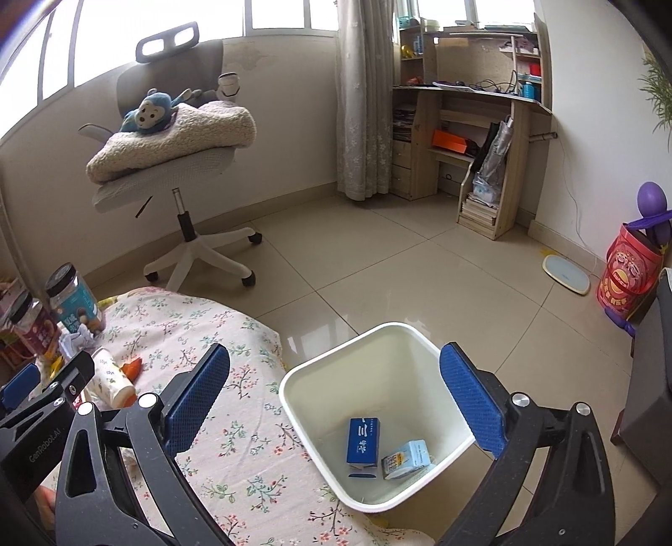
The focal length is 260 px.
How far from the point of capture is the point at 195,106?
72.7 centimetres

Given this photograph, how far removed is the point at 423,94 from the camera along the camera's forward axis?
1.17 metres

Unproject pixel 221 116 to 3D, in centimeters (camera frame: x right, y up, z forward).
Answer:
(-30.7, 42.3, 55.0)

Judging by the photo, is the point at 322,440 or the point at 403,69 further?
the point at 403,69

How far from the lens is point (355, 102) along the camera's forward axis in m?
1.09

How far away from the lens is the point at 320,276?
0.95 meters

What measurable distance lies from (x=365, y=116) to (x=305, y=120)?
357 millimetres

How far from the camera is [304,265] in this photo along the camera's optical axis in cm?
101.3

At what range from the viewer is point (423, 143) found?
1.35 m

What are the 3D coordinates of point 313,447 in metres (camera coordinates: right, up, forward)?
(-0.026, -0.198, 0.249)

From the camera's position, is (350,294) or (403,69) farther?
(403,69)

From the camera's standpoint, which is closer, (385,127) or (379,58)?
(379,58)

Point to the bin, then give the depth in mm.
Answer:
(319, 378), 356 mm

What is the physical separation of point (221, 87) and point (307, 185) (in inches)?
35.96

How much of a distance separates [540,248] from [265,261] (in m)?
1.35

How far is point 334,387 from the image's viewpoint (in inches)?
15.16

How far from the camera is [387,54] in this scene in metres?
1.02

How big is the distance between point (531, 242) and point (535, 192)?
11.18 inches
